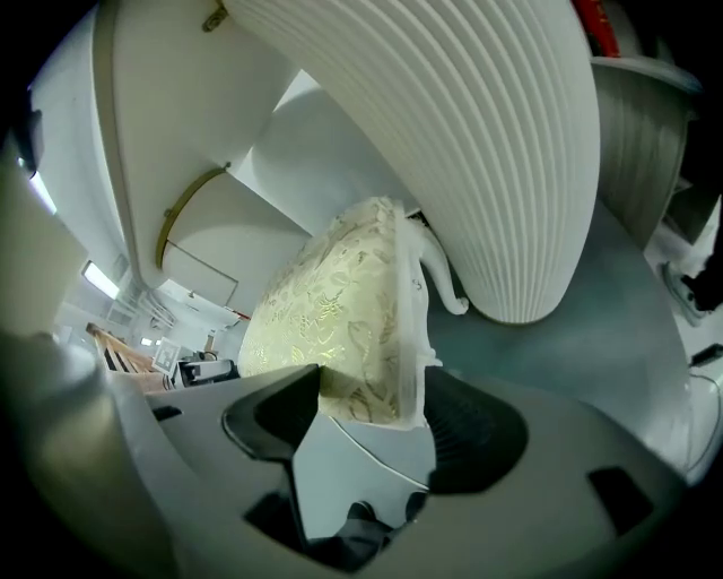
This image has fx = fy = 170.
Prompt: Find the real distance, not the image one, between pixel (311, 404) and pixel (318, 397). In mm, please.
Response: Around 10 millimetres.

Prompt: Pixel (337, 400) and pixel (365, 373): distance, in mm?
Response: Around 27 millimetres.

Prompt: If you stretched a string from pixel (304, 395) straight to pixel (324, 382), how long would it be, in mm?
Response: Around 21 millimetres.

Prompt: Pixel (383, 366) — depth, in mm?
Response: Around 90 millimetres.

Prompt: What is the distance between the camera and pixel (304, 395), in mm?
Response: Around 77 millimetres.

